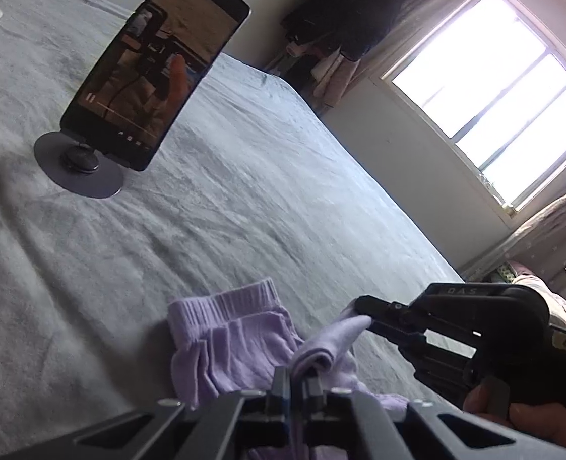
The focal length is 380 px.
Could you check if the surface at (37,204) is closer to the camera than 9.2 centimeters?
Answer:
no
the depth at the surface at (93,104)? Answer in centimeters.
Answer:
23.1 centimeters
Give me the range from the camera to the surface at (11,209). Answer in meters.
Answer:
0.190 meters
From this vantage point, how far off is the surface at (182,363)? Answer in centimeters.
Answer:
19.1 centimeters
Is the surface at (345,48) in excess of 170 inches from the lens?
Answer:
no
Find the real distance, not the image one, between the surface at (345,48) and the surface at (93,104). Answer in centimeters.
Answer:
241.0 centimeters
